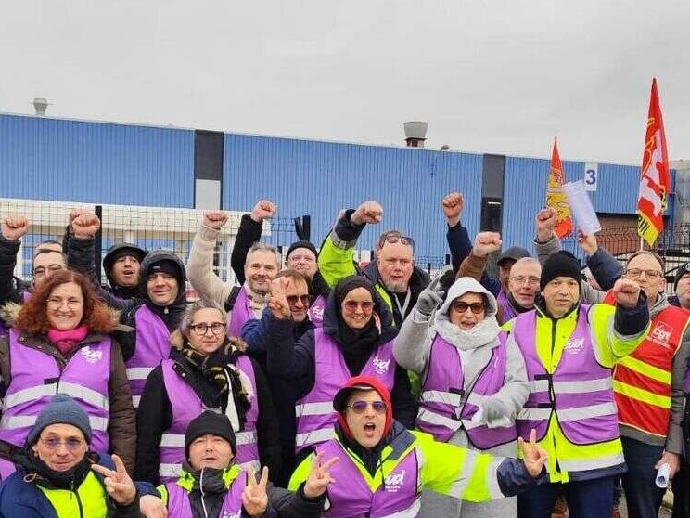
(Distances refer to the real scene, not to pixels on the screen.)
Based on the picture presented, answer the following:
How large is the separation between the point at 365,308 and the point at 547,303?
3.36 ft

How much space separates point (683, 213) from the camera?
33.4 m

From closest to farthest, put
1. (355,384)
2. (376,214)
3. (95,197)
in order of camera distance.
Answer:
(355,384), (376,214), (95,197)

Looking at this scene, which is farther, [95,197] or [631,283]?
[95,197]

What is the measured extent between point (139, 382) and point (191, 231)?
13131 mm

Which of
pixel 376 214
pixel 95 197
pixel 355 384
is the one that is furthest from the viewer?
pixel 95 197

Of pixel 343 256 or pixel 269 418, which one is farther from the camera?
pixel 343 256

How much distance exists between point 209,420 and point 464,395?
134 cm

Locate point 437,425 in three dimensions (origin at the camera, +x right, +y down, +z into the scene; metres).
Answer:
(0.50, 0.89, 4.06)

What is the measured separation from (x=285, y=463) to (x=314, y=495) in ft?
3.24

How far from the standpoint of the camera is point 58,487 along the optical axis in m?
3.15

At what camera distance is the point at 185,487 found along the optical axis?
3474 mm

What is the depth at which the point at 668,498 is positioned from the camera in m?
6.90

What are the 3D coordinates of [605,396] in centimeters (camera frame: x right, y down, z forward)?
(142, 75, 411)

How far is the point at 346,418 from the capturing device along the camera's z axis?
361 centimetres

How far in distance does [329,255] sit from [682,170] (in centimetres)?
3166

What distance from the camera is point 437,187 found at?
29250mm

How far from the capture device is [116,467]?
330cm

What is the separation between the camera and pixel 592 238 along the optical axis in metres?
4.89

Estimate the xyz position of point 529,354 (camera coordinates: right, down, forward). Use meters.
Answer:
(1.02, 0.53, 4.22)

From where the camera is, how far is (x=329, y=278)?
578 cm

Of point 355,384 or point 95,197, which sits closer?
point 355,384

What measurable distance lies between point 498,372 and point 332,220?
77.9 ft
